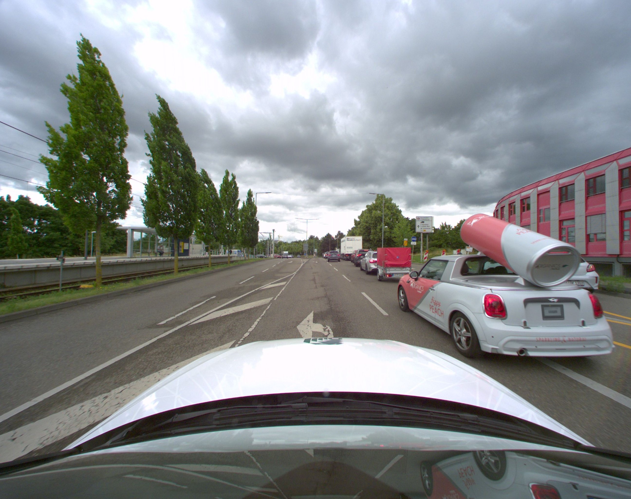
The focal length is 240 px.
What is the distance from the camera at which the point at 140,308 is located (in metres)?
6.28

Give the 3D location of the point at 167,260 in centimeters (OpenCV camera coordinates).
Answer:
(-1468, 117, 2276)

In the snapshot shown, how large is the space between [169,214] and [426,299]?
573 inches

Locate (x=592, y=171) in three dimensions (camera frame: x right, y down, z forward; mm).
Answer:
(20440, -5673, 17732)

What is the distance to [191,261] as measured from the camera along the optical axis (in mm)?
28935

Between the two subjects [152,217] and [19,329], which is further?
[152,217]

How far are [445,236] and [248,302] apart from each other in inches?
2859

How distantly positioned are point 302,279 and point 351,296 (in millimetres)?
5057

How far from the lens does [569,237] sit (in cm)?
1967

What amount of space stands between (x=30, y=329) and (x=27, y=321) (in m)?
0.78

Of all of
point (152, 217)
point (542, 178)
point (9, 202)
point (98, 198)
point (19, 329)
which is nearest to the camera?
point (19, 329)

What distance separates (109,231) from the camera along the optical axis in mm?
9853

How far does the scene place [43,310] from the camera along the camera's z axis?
5.98 m

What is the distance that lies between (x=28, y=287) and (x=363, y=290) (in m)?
15.0

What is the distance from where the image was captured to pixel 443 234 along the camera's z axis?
2715 inches

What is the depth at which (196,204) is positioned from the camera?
14.9 meters

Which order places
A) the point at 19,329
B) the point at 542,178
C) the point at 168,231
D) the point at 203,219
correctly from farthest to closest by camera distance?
the point at 542,178, the point at 203,219, the point at 168,231, the point at 19,329

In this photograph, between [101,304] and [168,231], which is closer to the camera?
[101,304]

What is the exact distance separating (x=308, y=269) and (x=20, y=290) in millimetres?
14868

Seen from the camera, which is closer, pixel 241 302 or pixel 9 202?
pixel 241 302

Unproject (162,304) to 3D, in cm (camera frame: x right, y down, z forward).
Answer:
(-456, 161, 687)

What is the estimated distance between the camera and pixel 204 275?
47.5ft

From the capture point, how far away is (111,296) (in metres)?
7.91
